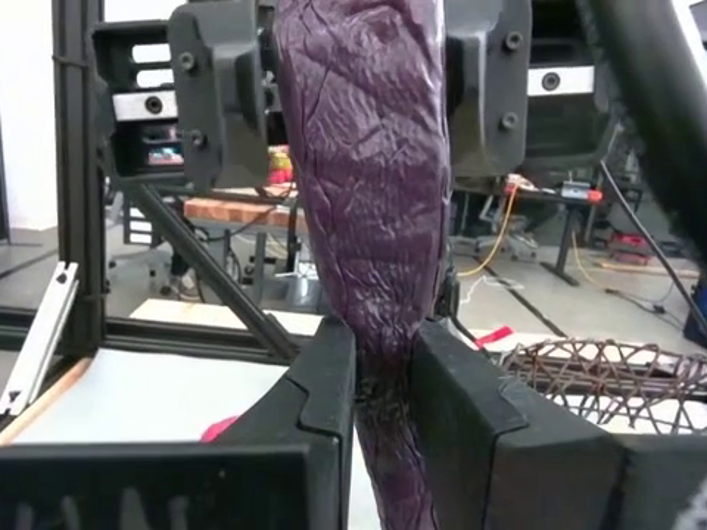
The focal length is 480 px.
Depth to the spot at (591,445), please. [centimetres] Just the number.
4.1

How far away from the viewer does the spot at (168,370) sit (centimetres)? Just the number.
48.7

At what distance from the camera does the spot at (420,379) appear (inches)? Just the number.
3.5

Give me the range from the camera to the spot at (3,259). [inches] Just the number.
117.5

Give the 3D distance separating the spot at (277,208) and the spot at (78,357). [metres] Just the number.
1.025

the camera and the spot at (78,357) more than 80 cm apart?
no

